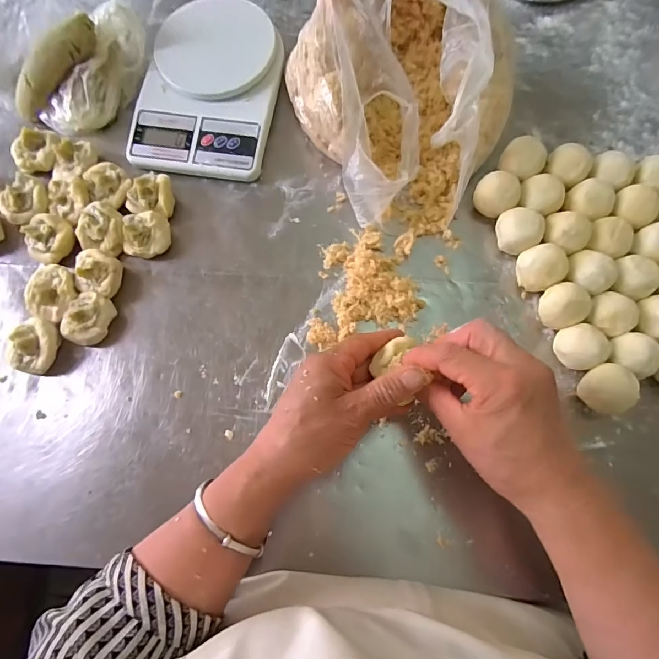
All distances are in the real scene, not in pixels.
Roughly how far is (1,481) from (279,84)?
50.2cm

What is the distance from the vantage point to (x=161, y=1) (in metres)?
0.54

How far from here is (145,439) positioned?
0.38 metres

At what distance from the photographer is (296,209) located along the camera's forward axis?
0.45 m

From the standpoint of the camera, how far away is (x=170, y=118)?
467 millimetres

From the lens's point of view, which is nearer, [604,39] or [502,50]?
[502,50]

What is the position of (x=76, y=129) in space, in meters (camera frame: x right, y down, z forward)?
(-0.283, -0.222, 0.467)

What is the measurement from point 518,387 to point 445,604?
18.5cm

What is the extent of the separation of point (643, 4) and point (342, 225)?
1.501 feet

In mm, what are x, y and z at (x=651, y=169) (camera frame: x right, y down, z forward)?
(316, -156, 404)

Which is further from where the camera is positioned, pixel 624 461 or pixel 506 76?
pixel 506 76

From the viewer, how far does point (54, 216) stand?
431 millimetres

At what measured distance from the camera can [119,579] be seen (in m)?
0.26

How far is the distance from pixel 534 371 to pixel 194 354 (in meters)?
0.31

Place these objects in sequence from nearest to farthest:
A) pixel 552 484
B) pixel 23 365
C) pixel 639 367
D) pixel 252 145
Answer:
1. pixel 552 484
2. pixel 639 367
3. pixel 23 365
4. pixel 252 145

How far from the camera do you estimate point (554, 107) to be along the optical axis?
47.8cm

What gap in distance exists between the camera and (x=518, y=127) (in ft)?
1.54

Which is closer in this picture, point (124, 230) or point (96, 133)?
point (124, 230)

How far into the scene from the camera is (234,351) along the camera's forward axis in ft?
1.35

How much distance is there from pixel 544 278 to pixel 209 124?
389mm

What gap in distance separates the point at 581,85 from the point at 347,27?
286 millimetres

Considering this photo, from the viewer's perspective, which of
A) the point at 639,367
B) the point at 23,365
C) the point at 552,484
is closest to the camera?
the point at 552,484

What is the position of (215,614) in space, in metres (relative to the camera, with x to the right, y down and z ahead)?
(-0.079, 0.198, 0.270)
